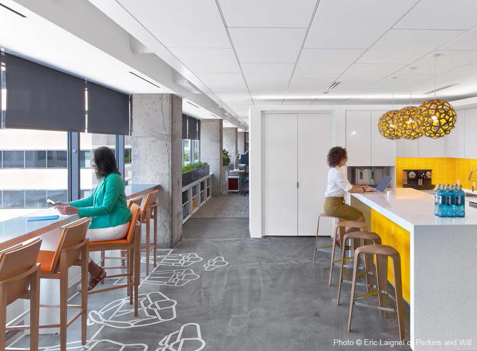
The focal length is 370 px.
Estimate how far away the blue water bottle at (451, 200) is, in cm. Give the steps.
Edge pixels: (450, 185), (452, 217)
Actual size ≈ 26.0 cm
Apparent size = √((452 - 450)² + (217 - 185)²) = 32 px
Depth = focal length × actual size / apparent size = 370 × 26.0 / 32 = 300.6 cm
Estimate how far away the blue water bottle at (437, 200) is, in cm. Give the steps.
Edge pixels: (437, 184), (436, 216)
Actual size ≈ 26.2 cm
Apparent size = √((437 - 436)² + (216 - 184)²) = 32 px
Depth = focal length × actual size / apparent size = 370 × 26.2 / 32 = 302.9 cm
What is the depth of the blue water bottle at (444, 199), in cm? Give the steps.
Edge pixels: (443, 185), (443, 217)
Actual size ≈ 26.2 cm
Apparent size = 217 - 185 = 32 px
Depth = focal length × actual size / apparent size = 370 × 26.2 / 32 = 302.9 cm
